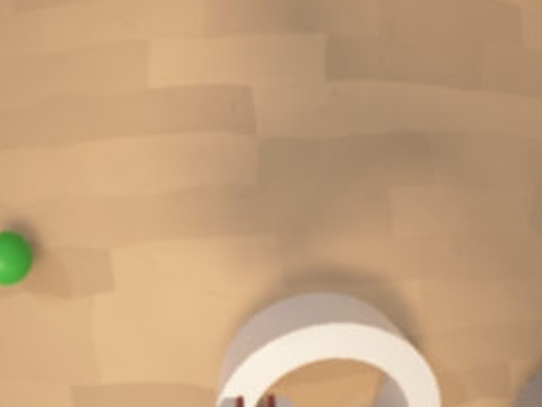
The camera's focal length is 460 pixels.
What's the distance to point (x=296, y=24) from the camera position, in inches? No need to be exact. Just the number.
9
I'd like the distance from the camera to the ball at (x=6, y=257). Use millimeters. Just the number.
195
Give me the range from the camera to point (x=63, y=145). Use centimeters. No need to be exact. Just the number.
22
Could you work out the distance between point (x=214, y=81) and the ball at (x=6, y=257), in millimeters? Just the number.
133
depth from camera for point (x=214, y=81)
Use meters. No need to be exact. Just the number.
0.22
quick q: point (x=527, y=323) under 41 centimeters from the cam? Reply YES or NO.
YES
